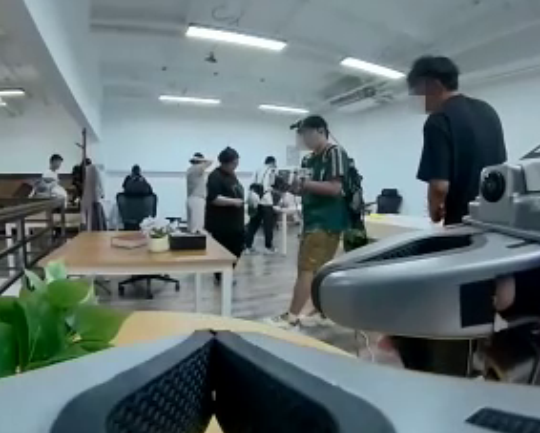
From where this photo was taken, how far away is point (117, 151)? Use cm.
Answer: Roughly 511.4 centimeters.
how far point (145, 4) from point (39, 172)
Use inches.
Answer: Roughly 144.7 inches.
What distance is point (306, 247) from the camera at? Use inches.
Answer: Roughly 84.1 inches.
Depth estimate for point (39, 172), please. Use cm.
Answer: Roughly 425.3 centimeters.
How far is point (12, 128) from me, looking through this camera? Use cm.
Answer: Roughly 397.5 centimeters.
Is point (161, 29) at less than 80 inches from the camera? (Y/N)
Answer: N.
